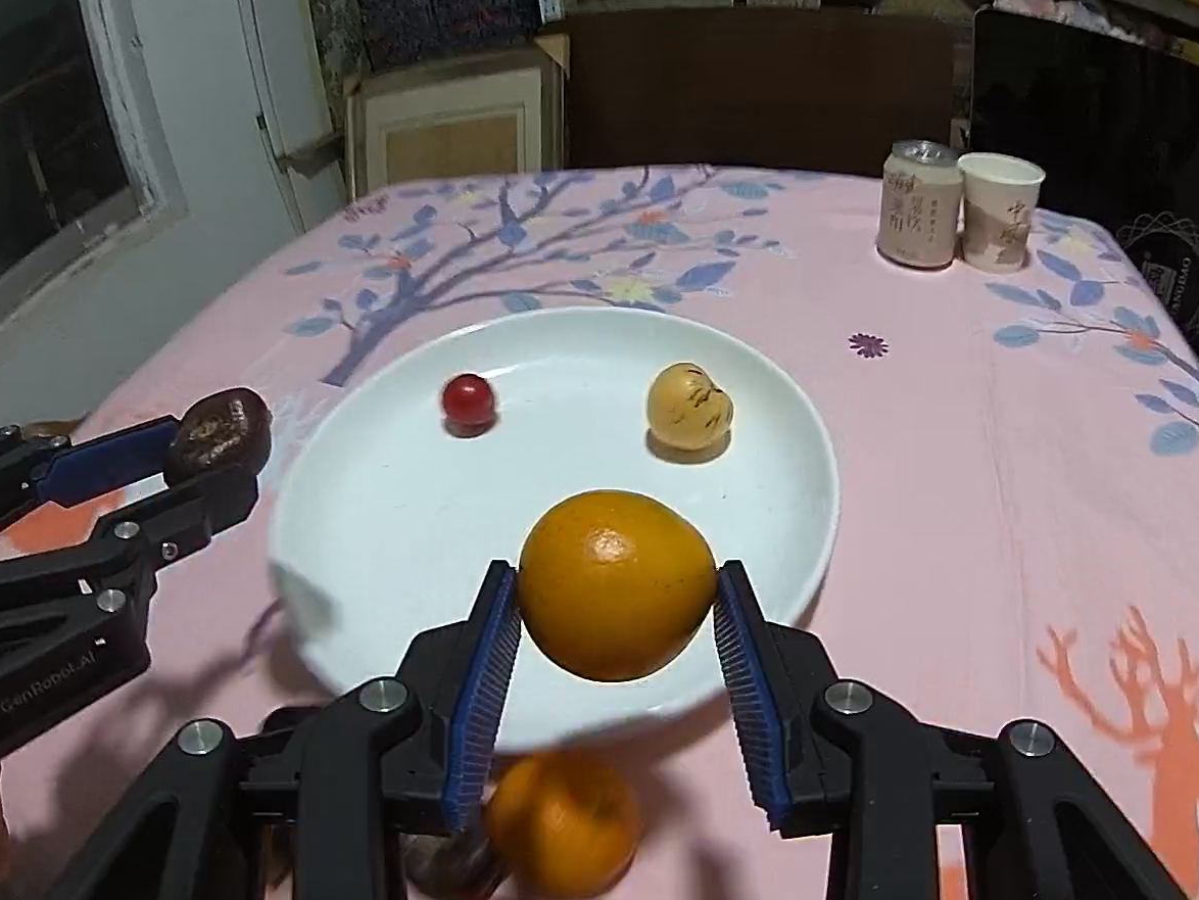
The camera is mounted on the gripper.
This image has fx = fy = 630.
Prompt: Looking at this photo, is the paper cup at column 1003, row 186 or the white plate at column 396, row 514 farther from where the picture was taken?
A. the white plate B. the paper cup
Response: B

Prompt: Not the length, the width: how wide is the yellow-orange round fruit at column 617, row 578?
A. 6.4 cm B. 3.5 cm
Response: B

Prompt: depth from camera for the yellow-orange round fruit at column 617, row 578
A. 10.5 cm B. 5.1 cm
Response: A

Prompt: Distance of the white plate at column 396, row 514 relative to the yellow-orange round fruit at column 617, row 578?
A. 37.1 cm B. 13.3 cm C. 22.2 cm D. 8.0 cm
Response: C

